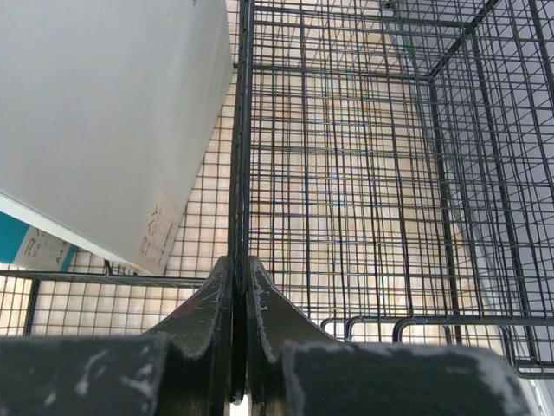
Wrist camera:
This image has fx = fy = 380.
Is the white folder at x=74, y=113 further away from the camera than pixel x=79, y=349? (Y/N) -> Y.
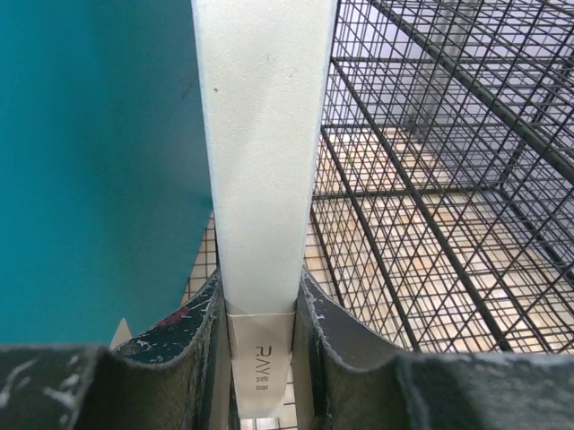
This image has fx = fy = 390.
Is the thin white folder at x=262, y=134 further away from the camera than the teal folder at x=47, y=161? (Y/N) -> N.
